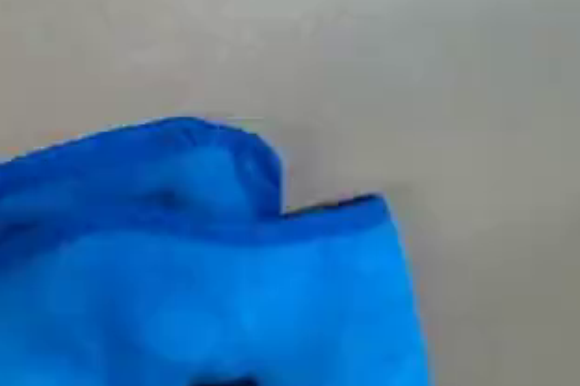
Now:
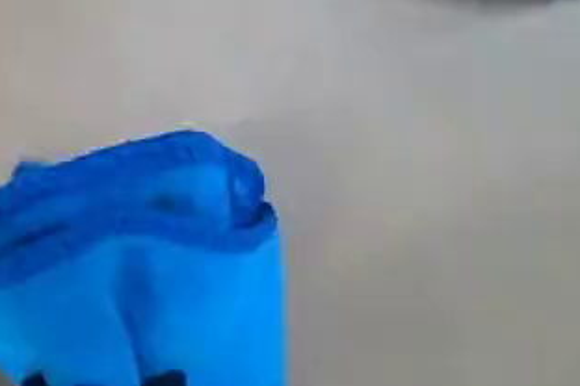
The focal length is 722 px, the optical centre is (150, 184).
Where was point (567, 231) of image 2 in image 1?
out of view
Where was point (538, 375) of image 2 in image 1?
out of view
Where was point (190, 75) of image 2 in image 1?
out of view
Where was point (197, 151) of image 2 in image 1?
moved
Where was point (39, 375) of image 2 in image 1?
moved
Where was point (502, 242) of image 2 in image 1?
out of view
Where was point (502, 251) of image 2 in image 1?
out of view
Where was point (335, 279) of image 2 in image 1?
out of view
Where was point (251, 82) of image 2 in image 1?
out of view
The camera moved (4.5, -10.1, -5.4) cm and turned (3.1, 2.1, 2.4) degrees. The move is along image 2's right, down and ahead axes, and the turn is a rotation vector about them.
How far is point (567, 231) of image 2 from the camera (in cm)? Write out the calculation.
Same point in image 1: out of view, so can't triangulate
Depth by eye ~ 23.7 cm
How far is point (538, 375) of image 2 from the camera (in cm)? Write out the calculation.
Same point in image 1: out of view, so can't triangulate
Depth by eye ~ 23.9 cm
